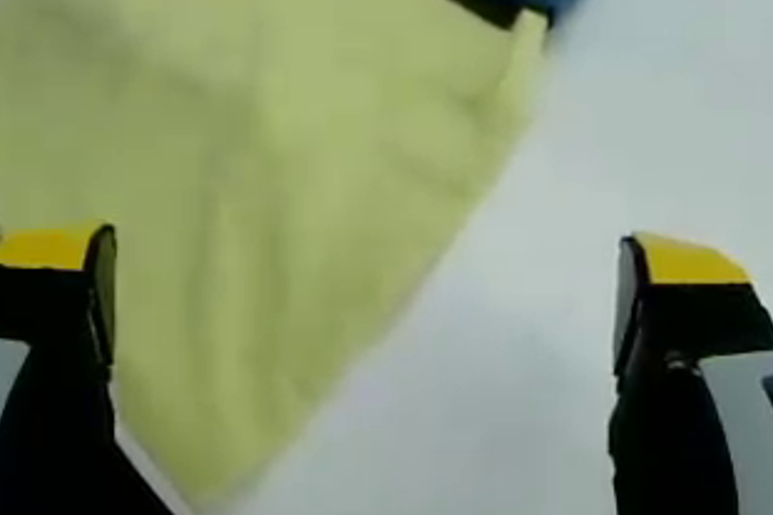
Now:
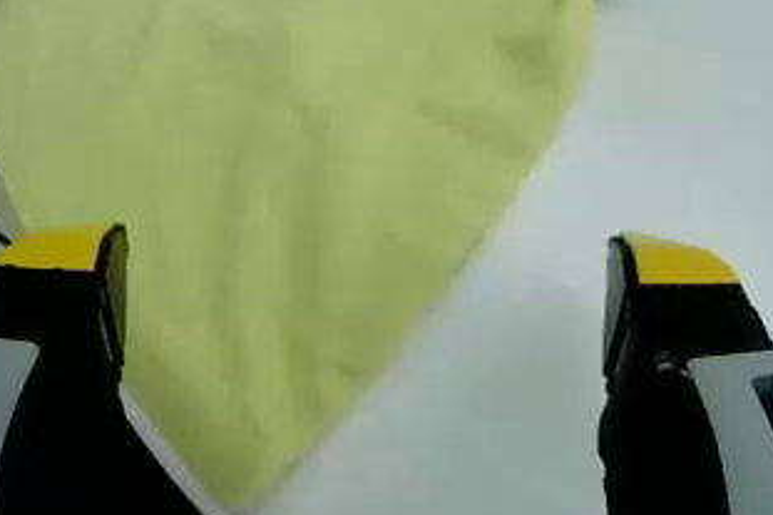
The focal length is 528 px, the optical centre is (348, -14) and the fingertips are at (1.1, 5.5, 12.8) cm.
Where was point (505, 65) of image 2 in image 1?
[455, 116]
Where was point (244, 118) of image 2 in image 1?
[213, 157]
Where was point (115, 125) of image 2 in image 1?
[94, 159]
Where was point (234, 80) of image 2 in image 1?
[205, 123]
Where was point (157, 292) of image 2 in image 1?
[132, 311]
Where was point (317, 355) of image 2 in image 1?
[277, 374]
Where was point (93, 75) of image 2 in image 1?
[73, 113]
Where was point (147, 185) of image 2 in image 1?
[124, 214]
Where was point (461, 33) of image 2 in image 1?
[414, 85]
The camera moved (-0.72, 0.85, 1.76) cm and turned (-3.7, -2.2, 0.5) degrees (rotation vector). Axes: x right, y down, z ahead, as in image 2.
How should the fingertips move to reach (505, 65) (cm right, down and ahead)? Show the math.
Same point in image 1: (455, 116)
Lens distortion: too large to triangulate
Depth by eye ~ 18.2 cm
Right of the camera ~ 5.7 cm
Down from the camera ~ 2.8 cm
From the fingertips = (right, down, depth) - fingertips = (5.7, 2.8, 18.2) - (1.1, 5.5, 12.8) = (4.6, -2.7, 5.4) cm
Is that point where the fingertips would close? no
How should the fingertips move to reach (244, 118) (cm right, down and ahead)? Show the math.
Same point in image 1: (213, 157)
Lens distortion: small
Corrected for the turn = (213, 157) rotated by (3.7, 2.2, -0.5) degrees = (238, 120)
Parallax in x = 238 - 244 = -6 px, too small to triangulate
Depth by eye ~ 19.0 cm
Right of the camera ~ -3.8 cm
Down from the camera ~ 4.9 cm
From the fingertips = (right, down, depth) - fingertips = (-3.8, 4.9, 19.0) - (1.1, 5.5, 12.8) = (-4.9, -0.6, 6.2) cm
Is that point where the fingertips would close? no
